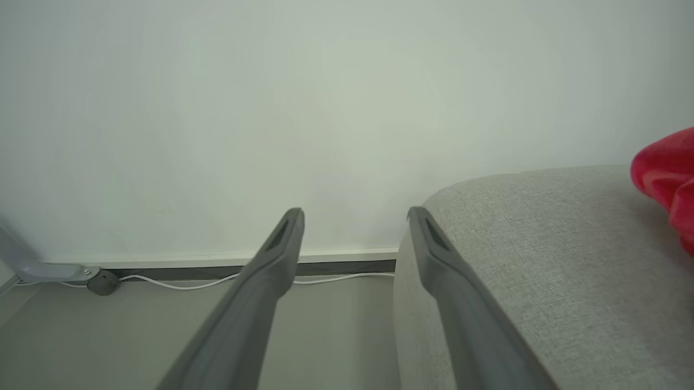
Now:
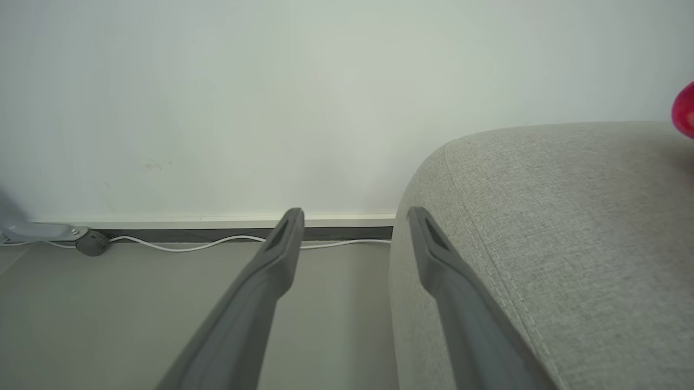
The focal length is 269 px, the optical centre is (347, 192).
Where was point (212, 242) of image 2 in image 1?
[220, 279]
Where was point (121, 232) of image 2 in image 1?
[131, 271]
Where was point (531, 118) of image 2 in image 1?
[517, 157]
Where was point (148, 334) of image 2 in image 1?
[159, 374]
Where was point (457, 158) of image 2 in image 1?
[449, 208]
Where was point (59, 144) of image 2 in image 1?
[77, 190]
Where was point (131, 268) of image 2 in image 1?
[141, 307]
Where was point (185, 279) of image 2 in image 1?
[193, 317]
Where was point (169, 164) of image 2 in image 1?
[181, 207]
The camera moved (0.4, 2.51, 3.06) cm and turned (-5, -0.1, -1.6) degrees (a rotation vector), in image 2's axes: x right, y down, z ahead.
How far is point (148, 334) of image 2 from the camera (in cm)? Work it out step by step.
In image 1: (159, 374)
Lens distortion: too large to triangulate
Depth ≈ 42.2 cm
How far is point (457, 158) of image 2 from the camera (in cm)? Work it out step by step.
In image 1: (449, 208)
Lens distortion: small
Without the rotation = (449, 208) rotated by (5, 0.1, 1.6) degrees = (449, 187)
Disparity in y = 187 − 158 = 29 px
Pixels from centre = 187 − 192 = -5 px
Depth = (focal length × move down − pixels from centre × move ahead) ÷ disparity = (269 × 2.51 − (-5) × 3.06) ÷ 29 = (675.19 − (-15.3)) ÷ 29 = 690.49 ÷ 29 = 23.8 cm
